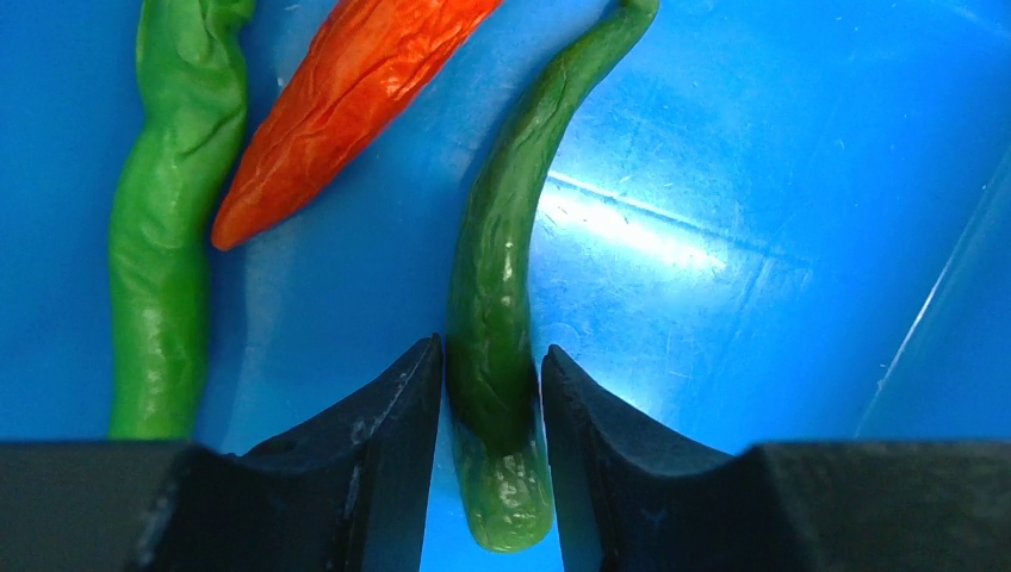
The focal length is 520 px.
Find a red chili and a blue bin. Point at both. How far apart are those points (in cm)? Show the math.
Red chili: pixel (346, 94), depth ≈ 11.6 cm
Blue bin: pixel (762, 238), depth ≈ 16.0 cm
Difference across the image ≈ 12.0 cm
Depth difference = 16.0 - 11.6 = 4.4 cm
Straight-line distance = sqrt(difference across the image^2 + depth difference^2) = sqrt(12.0^2 + 4.4^2) = 12.8 cm
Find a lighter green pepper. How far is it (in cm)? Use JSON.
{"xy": [167, 238], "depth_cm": 12.2}
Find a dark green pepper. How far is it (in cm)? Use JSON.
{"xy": [495, 273], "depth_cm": 12.7}
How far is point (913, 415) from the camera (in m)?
0.171
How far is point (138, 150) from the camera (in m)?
0.117
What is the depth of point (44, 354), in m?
0.144
